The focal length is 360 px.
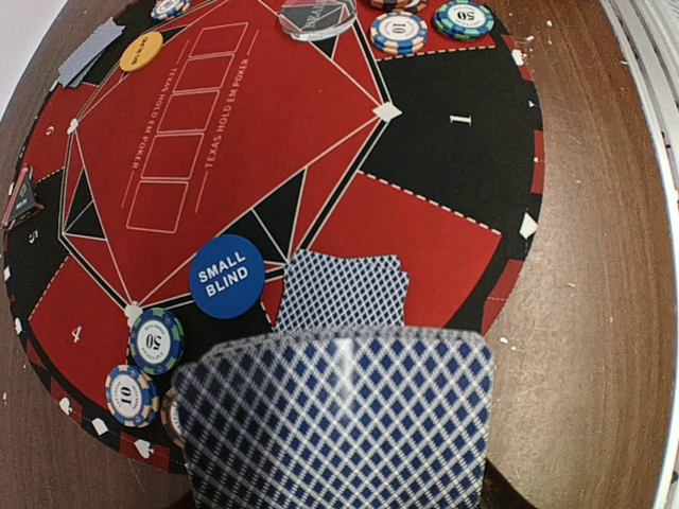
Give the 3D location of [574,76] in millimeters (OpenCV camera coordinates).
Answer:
(162, -136, 198)

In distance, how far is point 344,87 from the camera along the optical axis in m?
0.213

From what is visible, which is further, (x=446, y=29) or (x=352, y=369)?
(x=446, y=29)

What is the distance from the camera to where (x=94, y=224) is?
0.221 meters

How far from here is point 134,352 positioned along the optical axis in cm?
19.0

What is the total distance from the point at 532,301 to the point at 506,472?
0.095 metres

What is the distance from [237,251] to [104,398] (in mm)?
143

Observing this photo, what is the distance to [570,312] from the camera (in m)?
0.171

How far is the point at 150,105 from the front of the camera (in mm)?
236

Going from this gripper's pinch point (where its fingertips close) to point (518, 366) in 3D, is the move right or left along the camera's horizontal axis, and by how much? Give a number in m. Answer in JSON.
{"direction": "right", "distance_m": 0.088}

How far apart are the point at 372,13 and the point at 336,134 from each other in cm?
11.6

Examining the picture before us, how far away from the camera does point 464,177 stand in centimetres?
19.1

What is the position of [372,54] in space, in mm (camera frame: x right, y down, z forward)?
(16, -145, 216)

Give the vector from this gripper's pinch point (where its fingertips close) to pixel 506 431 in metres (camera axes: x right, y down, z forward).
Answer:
(0.083, 0.035, 0.071)

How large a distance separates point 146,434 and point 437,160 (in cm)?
24.6

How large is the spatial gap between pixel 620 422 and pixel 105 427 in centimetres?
32.9

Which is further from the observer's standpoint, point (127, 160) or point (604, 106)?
point (127, 160)

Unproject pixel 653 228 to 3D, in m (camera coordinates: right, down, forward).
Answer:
(0.195, -0.024, 0.171)

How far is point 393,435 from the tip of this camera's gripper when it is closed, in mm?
42

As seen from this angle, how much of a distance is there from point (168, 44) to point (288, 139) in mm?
178

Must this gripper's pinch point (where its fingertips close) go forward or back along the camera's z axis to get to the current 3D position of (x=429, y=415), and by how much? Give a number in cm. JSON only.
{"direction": "back", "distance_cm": 3.4}

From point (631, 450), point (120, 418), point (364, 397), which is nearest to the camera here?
point (364, 397)

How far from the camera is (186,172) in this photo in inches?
8.51

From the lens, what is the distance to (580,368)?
16.4 centimetres

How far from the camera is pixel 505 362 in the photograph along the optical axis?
171 mm

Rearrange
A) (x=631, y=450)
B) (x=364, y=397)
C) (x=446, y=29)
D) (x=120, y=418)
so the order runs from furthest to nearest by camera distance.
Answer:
(x=446, y=29) → (x=120, y=418) → (x=631, y=450) → (x=364, y=397)

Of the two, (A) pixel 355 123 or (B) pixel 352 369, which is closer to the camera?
(B) pixel 352 369
